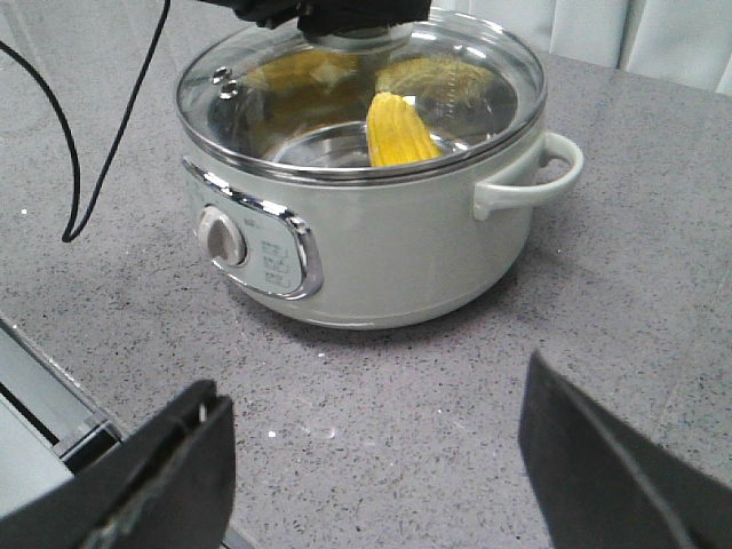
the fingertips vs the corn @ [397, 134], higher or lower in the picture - Lower.
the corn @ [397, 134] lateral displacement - 2cm to the right.
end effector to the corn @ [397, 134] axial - 31cm.
